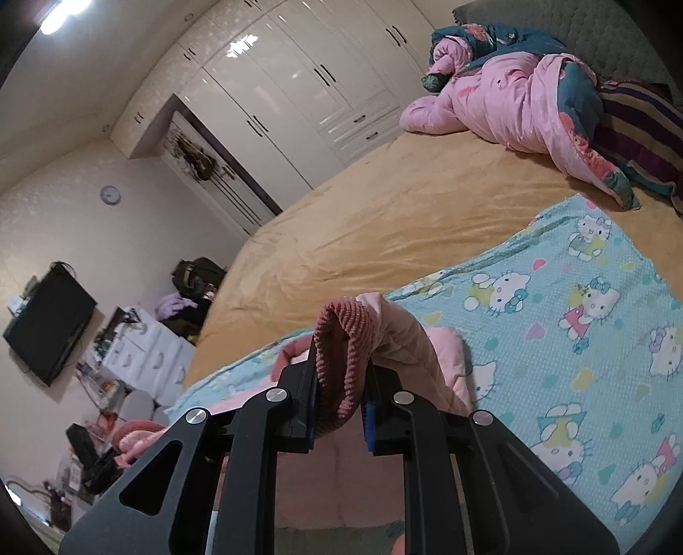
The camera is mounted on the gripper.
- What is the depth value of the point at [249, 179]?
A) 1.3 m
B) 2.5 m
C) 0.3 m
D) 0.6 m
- B)
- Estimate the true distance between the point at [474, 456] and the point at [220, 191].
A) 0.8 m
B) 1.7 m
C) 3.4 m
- C)
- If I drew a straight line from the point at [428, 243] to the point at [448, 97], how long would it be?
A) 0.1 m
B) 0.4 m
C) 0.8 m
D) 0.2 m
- C)
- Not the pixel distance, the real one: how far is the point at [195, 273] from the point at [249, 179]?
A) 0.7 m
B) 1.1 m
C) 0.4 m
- B)
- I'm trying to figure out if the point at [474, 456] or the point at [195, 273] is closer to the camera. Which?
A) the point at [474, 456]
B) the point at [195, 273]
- A)
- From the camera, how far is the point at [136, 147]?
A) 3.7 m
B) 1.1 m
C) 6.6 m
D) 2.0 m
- D)
